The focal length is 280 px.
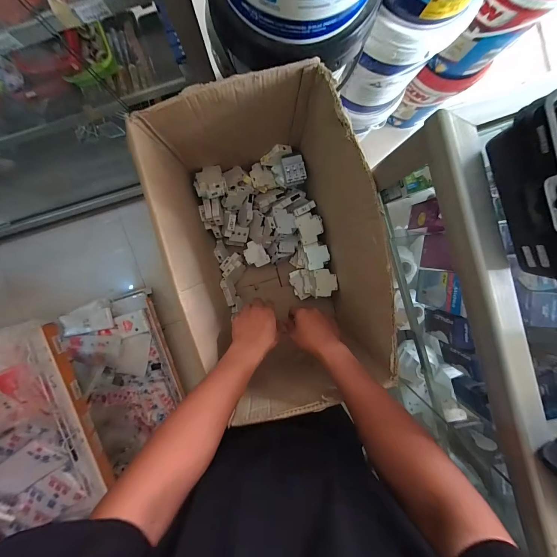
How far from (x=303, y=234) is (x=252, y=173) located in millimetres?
227

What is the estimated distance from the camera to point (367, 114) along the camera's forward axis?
3.195ft

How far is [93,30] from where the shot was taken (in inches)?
25.16

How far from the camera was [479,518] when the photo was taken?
262 millimetres

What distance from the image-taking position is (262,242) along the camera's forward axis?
0.821 m

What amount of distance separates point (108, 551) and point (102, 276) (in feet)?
5.983

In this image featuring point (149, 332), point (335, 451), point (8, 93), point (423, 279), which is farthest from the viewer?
point (149, 332)

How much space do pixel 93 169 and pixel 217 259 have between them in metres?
0.660

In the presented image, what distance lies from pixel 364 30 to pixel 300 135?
0.748 feet

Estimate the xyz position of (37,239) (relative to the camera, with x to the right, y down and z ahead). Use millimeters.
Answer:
(-1233, -198, 1413)

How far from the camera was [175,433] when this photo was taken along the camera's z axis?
0.329m

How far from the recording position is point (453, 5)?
55.1 cm

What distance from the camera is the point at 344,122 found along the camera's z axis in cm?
44.1

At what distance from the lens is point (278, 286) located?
0.910 metres

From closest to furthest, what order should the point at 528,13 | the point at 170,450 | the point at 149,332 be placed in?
the point at 170,450 < the point at 528,13 < the point at 149,332

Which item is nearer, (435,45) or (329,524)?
(329,524)

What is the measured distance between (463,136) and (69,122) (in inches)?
41.42

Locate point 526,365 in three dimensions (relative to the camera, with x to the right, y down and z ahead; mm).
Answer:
(260, 91, 290)

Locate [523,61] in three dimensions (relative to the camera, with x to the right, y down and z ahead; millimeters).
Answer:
(1291, -1147, 1458)

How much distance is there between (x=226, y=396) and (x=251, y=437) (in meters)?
0.081

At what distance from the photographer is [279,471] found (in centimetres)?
31.9

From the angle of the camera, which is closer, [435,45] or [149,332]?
[435,45]
